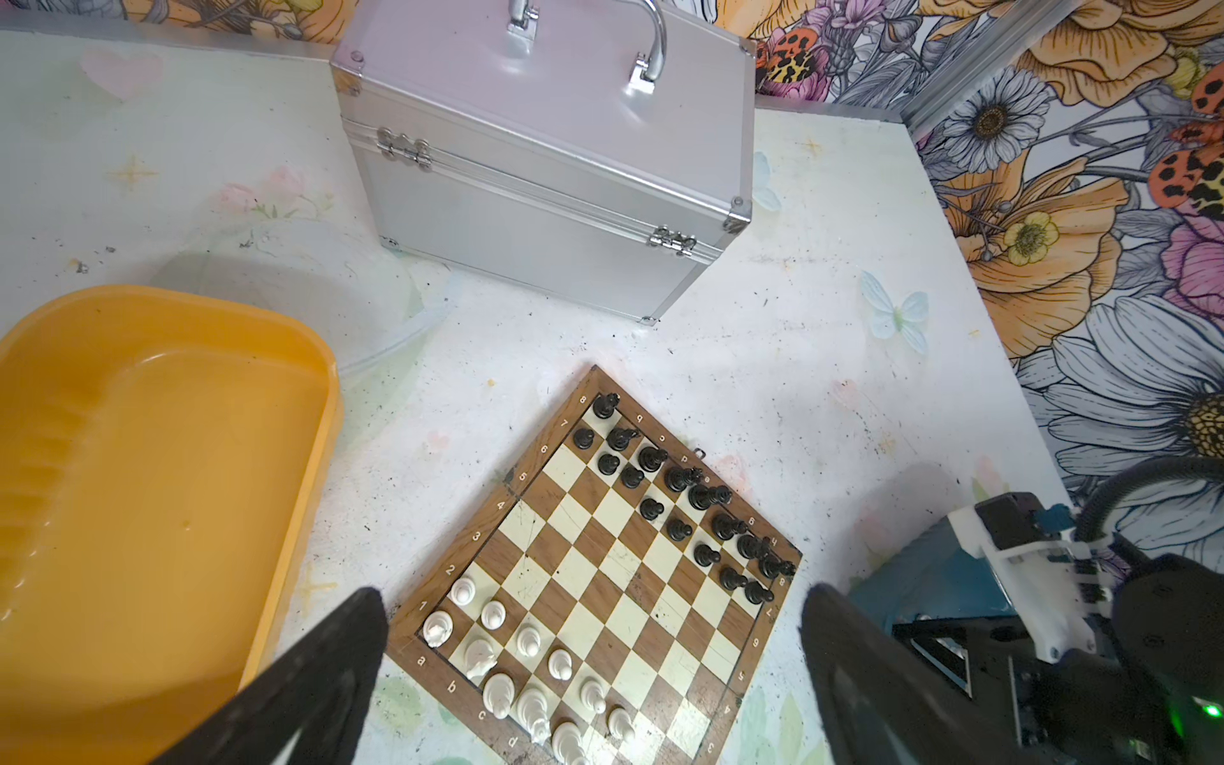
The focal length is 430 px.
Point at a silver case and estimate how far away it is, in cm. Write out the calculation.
Position in the image: (550, 166)
Endpoints: (357, 162), (751, 162)
Apparent size = 751 - 357 = 394 px
Physical size ≈ 25.8 cm
Depth = focal length × physical size / apparent size = 430 × 25.8 / 394 = 28.2 cm
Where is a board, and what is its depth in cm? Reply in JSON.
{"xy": [597, 550], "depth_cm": 32.6}
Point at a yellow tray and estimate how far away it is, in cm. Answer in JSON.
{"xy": [166, 496], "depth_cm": 27.3}
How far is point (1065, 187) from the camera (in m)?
0.544
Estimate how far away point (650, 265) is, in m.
0.327
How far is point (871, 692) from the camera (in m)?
0.075
